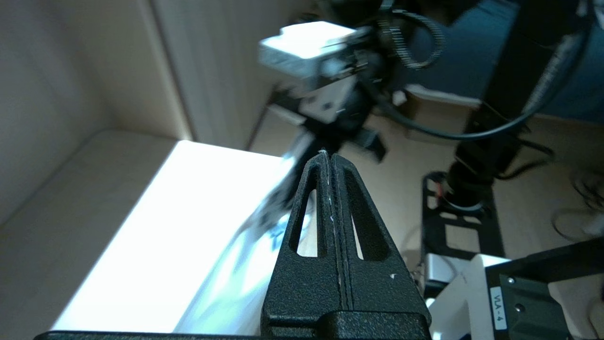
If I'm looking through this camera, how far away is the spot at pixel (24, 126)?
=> 398mm or so.
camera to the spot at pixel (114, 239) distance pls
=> It's 385mm away.
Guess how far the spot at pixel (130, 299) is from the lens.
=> Roughly 338mm from the viewpoint.
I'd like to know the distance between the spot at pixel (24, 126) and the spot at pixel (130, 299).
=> 271mm or so.
